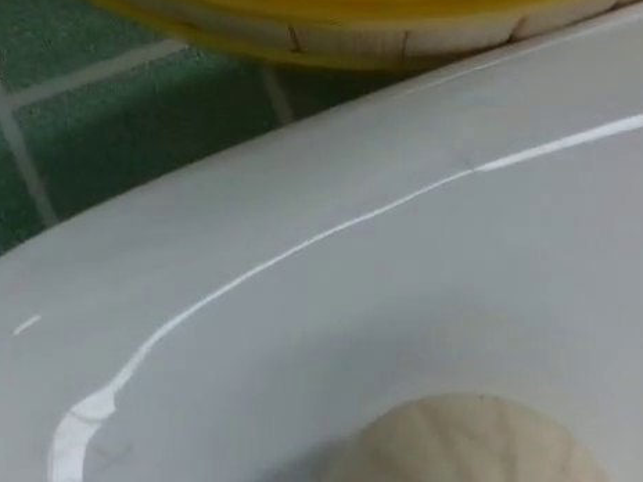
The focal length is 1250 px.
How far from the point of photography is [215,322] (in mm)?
224

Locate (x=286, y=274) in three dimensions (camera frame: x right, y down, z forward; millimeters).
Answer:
(-6, 6, 224)

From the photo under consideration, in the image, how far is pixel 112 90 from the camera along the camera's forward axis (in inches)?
9.16

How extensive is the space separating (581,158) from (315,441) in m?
0.070

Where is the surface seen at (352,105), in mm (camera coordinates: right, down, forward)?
(5, -23, 216)

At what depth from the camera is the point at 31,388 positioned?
0.713 feet

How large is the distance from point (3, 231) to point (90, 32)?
0.040 meters

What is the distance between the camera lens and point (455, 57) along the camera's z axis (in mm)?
217

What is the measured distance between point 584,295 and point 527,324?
12mm

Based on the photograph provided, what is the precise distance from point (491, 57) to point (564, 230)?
0.035 meters

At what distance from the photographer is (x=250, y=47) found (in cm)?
21.3

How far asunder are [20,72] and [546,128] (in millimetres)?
96

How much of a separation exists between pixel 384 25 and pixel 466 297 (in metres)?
0.069

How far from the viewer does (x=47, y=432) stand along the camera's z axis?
220 millimetres

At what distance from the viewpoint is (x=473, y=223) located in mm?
226

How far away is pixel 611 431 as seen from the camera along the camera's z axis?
0.228 meters

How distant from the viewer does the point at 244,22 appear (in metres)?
0.182

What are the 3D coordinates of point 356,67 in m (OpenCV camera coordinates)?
(0.006, -0.030, 0.221)
